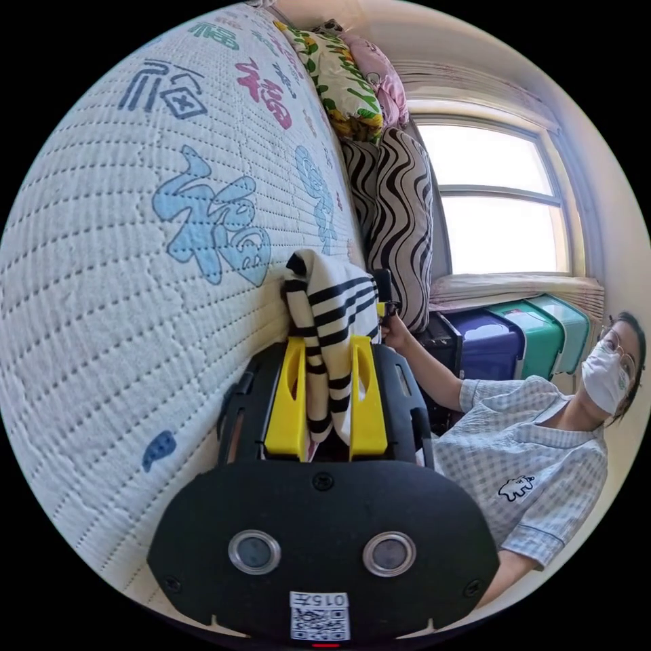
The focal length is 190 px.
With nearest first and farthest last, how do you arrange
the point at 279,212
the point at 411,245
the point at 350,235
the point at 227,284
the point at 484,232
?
the point at 227,284
the point at 279,212
the point at 350,235
the point at 411,245
the point at 484,232

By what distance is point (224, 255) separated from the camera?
10.2 centimetres

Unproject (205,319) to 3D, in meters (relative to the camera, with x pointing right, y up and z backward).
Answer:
(-0.066, 0.007, -0.089)

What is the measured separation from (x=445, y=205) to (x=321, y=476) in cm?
191.0

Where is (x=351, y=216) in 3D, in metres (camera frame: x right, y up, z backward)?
(0.088, 0.450, -0.659)

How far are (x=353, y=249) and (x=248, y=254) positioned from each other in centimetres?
49.2

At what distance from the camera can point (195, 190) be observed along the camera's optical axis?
0.075 metres

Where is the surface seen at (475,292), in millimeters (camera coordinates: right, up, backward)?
(1050, 283, -1104)

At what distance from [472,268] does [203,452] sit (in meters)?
1.932

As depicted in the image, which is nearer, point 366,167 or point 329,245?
point 329,245

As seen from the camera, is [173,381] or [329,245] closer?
[173,381]

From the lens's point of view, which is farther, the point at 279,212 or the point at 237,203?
the point at 279,212

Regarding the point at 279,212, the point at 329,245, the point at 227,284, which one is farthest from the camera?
the point at 329,245

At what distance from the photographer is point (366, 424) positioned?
0.069m

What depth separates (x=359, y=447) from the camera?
0.062m

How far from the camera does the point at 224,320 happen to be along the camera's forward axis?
0.102m

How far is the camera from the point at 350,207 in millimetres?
666

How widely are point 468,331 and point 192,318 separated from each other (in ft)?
3.980

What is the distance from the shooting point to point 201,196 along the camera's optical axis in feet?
0.261

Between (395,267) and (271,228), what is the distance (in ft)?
2.455

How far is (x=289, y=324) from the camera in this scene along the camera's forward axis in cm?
17.5

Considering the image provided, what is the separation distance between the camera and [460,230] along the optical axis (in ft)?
4.156

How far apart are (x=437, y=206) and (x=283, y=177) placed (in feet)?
5.001
